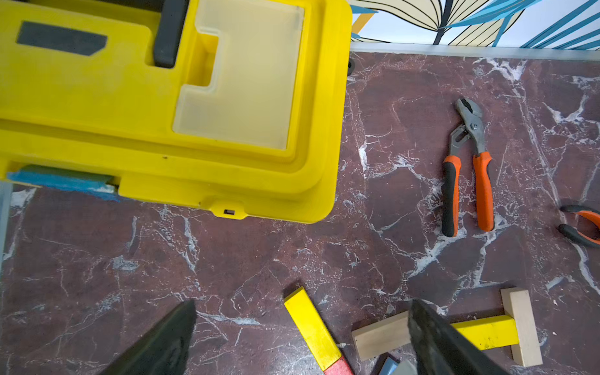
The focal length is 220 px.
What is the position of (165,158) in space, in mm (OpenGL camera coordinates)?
(-76, 15, -123)

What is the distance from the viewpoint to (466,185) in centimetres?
33.4

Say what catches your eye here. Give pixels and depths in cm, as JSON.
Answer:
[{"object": "yellow toolbox", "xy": [124, 108], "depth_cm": 12.8}]

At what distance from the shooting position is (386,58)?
34.8 centimetres

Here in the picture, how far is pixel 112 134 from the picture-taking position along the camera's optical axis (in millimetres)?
129

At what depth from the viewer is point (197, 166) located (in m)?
0.12

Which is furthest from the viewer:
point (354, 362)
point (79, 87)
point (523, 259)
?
point (523, 259)

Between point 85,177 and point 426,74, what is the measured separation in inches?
17.14

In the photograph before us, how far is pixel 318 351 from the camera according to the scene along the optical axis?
27.3 centimetres

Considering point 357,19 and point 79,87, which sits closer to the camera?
point 79,87

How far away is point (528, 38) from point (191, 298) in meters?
0.66

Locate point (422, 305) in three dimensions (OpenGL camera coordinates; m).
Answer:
(0.049, -0.044, -0.088)

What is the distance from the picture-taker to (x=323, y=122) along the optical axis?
13.4 cm

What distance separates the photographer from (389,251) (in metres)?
0.31

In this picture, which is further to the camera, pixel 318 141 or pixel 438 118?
pixel 438 118

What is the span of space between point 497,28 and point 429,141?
0.715 feet

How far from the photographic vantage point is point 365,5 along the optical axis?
31.0 centimetres

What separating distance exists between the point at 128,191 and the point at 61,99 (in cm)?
5.9
